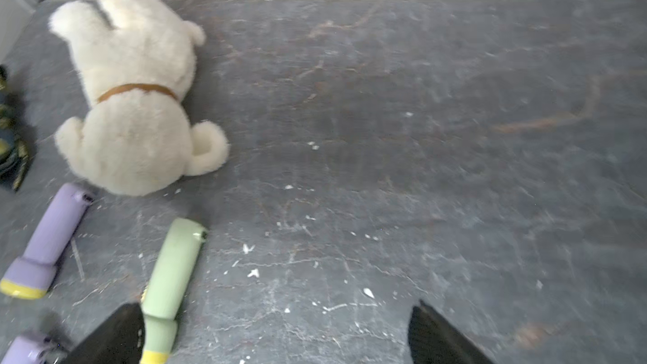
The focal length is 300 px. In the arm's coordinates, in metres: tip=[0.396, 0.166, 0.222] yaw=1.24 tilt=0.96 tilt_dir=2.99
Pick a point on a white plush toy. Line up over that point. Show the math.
White plush toy: pixel (134, 146)
Going straight down, the gripper lands at: (335, 314)
Error right in the picture ≈ -0.180 m
Error up in the picture ≈ 0.135 m
Picture right, in the arm's axes = (cos(yaw), sin(yaw)) = (cos(1.24), sin(1.24)) = (0.325, 0.946)
Picture up, in the arm's axes = (-sin(yaw), cos(yaw)) = (-0.946, 0.325)
Move = error right · picture right + error up · picture up = -0.180 · (0.325, 0.946) + 0.135 · (-0.946, 0.325) = (-0.186, -0.126) m
Goal = tip + move = (0.396, 0.166) + (-0.186, -0.126) = (0.210, 0.040) m
Length of the move = √((-0.186)² + (-0.126)²) = 0.225 m
Lined up before the move (within 0.02 m)? 0.225 ≥ 0.02, so no
